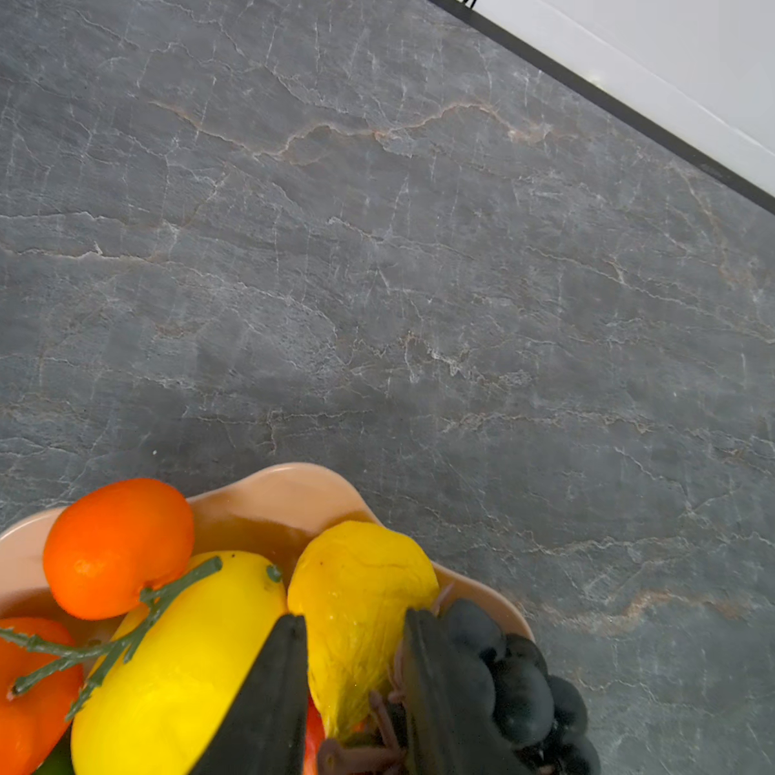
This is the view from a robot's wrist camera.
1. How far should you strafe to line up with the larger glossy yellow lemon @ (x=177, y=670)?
Just about 0.050 meters left.
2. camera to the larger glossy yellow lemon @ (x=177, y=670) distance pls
That's 0.128 meters.
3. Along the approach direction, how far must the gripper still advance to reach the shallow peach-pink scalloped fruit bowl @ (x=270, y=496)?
0.068 meters or so.
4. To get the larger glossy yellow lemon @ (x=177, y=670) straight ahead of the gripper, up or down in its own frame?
Shift down.
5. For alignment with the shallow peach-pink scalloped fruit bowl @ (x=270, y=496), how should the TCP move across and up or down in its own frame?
Move 0.029 meters left and 0.022 meters down.
